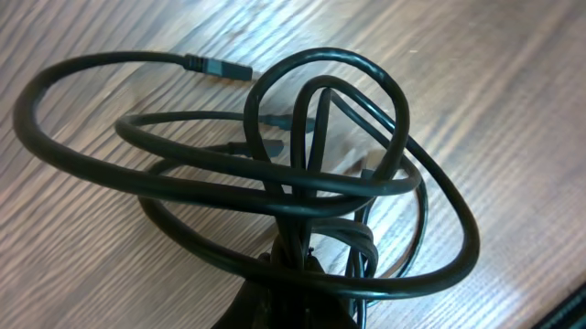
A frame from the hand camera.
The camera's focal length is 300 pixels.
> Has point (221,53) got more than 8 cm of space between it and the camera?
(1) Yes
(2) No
(1)
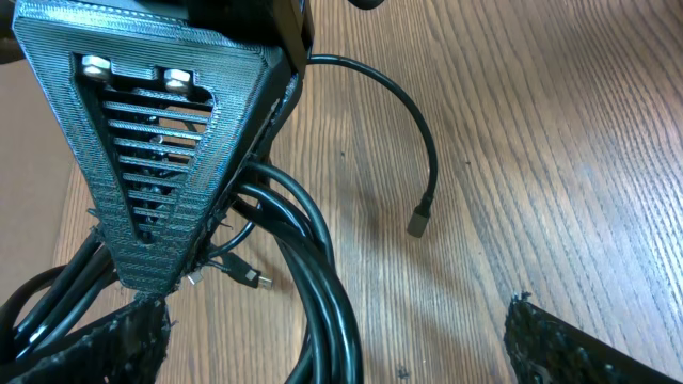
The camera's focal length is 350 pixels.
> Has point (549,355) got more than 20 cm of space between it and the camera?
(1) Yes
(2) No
(2)
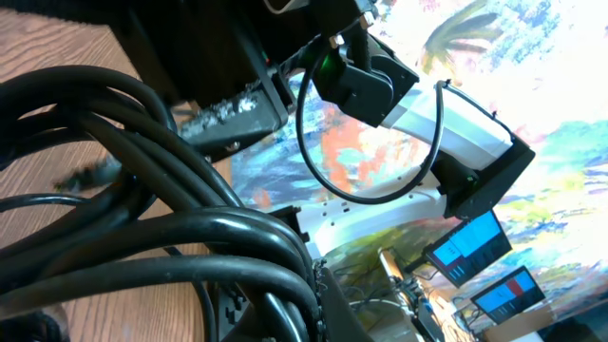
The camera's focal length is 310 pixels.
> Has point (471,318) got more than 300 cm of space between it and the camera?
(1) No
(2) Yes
(1)
